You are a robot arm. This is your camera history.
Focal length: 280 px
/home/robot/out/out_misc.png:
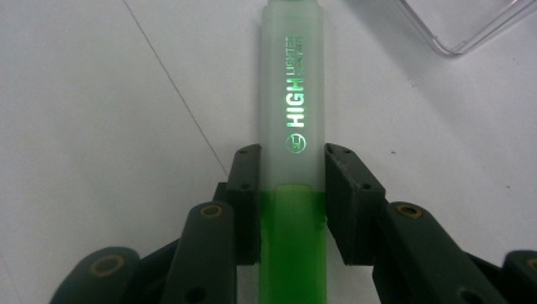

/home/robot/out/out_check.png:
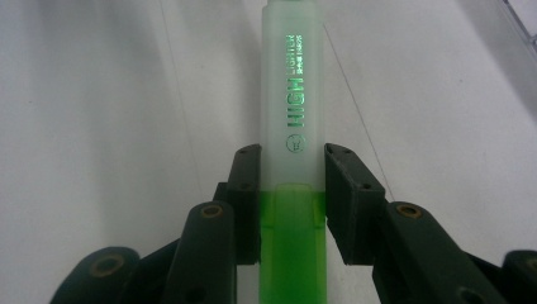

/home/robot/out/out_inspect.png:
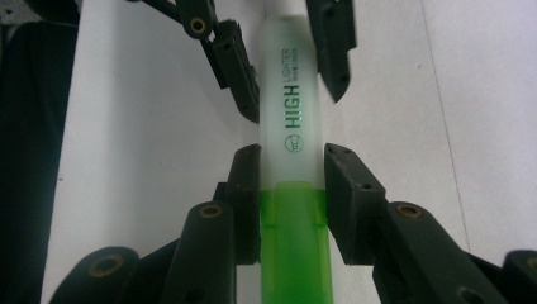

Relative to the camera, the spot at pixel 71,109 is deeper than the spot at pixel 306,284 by 7.2 cm.
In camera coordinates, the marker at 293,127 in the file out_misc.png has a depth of 8.5 cm.
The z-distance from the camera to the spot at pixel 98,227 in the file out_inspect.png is 13.1 cm.
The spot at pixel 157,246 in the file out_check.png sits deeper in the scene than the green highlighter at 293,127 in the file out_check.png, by 4.9 cm.
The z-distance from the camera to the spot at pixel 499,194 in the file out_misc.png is 10.9 cm.
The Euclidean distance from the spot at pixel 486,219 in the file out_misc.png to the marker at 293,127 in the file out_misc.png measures 8.8 cm.
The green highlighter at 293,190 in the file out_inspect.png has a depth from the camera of 7.8 cm.
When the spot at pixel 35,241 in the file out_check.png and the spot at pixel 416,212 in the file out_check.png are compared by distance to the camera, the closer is the spot at pixel 416,212 in the file out_check.png.
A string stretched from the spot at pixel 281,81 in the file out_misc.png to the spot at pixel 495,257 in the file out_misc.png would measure 10.6 cm.
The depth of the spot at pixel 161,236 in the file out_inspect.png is 13.1 cm.
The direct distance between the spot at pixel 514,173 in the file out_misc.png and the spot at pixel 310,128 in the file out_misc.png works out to 9.1 cm.
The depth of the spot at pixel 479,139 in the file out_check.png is 14.2 cm.
